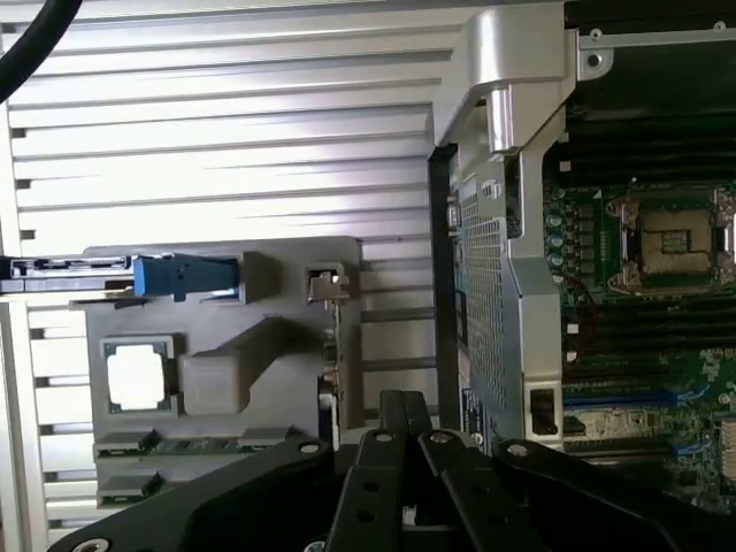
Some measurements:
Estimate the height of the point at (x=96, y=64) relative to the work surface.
~0.0 cm

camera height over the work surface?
~35.8 cm

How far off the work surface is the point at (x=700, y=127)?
~2.2 cm

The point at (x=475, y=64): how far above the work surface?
~16.4 cm

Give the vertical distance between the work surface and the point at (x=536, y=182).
~15.5 cm

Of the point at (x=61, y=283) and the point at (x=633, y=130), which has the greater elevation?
the point at (x=61, y=283)

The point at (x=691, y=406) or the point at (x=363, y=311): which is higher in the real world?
the point at (x=691, y=406)

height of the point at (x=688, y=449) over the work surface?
~2.3 cm

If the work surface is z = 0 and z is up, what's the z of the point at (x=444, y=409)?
~1.7 cm

